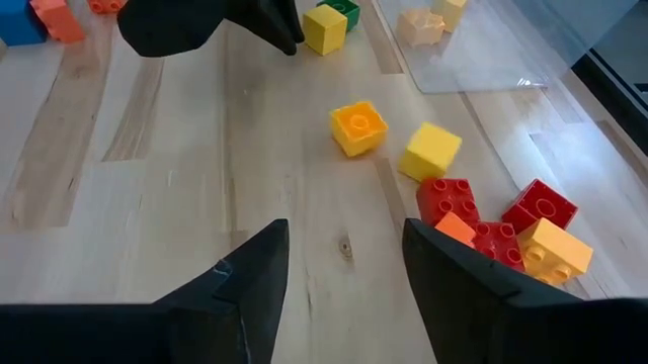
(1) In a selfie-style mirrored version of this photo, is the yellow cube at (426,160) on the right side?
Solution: no
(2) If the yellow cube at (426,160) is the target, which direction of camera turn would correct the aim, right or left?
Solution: right
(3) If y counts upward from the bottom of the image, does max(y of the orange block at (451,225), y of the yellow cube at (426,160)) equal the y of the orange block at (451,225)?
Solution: no
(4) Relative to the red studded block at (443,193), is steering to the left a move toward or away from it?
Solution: away from
